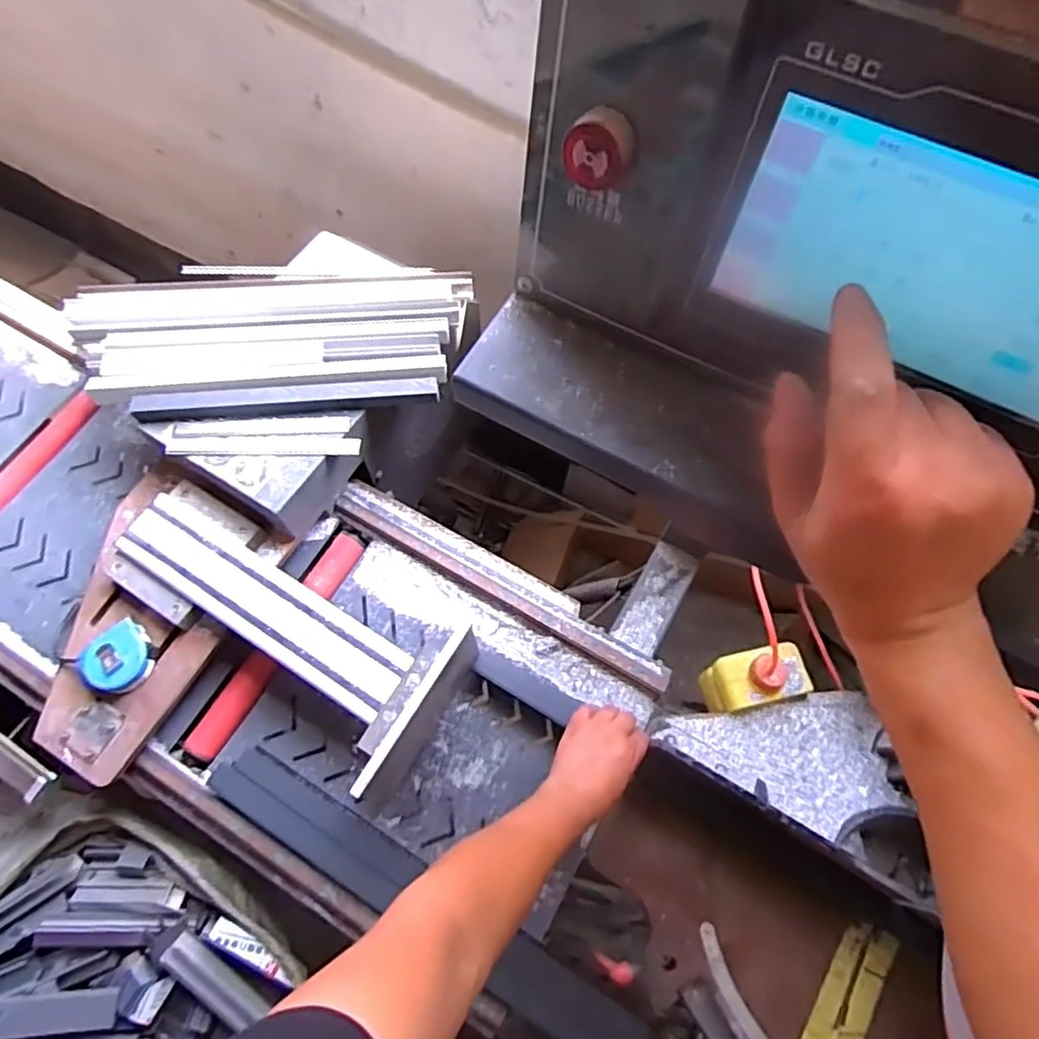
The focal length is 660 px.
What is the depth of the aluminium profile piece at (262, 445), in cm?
77.9
